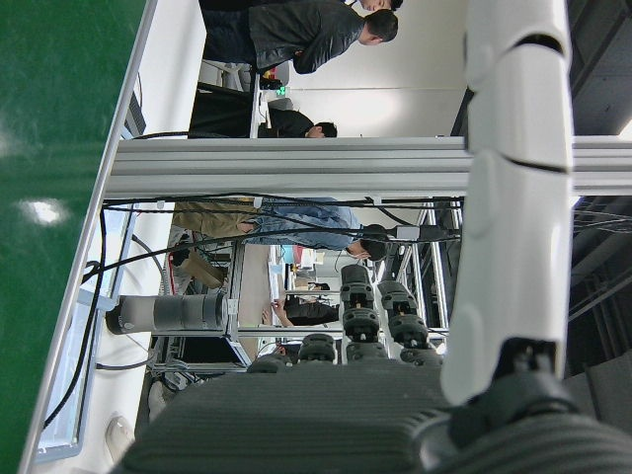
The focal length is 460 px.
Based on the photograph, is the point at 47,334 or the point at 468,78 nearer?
the point at 468,78

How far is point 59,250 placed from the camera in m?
0.265

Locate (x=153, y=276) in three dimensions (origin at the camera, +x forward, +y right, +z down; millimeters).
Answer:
(1096, -392, 88)

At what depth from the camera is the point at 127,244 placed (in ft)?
2.820

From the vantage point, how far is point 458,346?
78 millimetres

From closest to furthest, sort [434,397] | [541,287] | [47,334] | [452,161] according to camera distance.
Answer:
[541,287] < [434,397] < [47,334] < [452,161]

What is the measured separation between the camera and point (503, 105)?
0.253ft

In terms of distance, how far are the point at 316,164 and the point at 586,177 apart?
0.287 meters

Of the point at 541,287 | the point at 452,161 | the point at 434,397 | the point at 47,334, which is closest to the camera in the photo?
the point at 541,287

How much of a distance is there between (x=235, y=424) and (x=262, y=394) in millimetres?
10

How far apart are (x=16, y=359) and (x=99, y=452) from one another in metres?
0.745

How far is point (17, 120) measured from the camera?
230 mm

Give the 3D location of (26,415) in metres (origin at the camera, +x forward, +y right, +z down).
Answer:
(0.234, -0.150, 0.090)

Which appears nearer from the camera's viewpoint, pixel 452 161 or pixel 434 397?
pixel 434 397

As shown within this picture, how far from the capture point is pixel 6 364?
220 mm

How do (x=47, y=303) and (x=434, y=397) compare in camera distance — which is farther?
(x=47, y=303)

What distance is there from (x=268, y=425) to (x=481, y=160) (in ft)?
0.201

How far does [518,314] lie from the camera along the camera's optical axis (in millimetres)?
70

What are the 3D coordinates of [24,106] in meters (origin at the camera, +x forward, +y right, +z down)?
(0.235, -0.151, -0.069)

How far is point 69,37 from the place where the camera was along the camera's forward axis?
278 mm

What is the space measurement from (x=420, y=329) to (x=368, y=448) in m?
0.138

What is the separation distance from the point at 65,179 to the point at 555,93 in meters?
0.274

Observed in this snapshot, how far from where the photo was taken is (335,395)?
0.094 m
